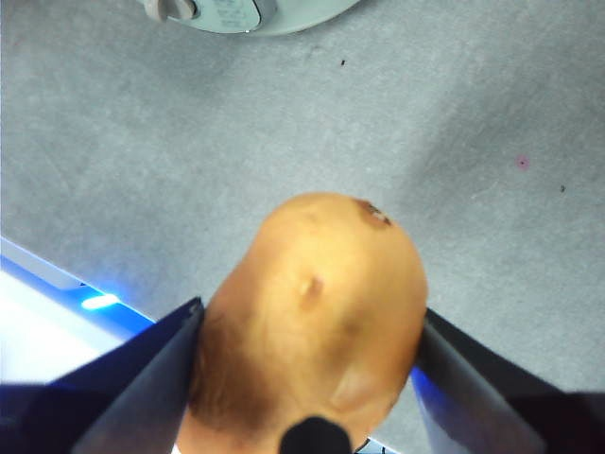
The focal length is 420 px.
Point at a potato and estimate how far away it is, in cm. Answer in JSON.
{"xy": [312, 313], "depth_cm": 9.0}
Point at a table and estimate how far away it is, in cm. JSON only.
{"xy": [492, 124], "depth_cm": 33.6}
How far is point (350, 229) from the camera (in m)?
0.10
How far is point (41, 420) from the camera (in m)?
0.06
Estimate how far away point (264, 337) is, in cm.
9.3
